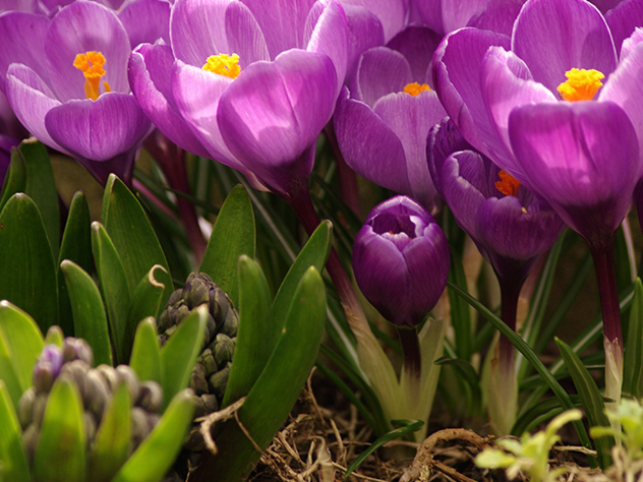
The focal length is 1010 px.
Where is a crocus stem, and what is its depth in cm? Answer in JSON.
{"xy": [609, 320], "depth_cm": 20.4}
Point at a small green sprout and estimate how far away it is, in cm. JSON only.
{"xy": [532, 466], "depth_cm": 16.3}
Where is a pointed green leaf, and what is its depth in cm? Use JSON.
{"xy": [2, 435], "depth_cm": 15.7}
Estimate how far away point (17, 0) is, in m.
0.289
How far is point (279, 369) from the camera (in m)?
0.185
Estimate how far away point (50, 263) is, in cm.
21.5
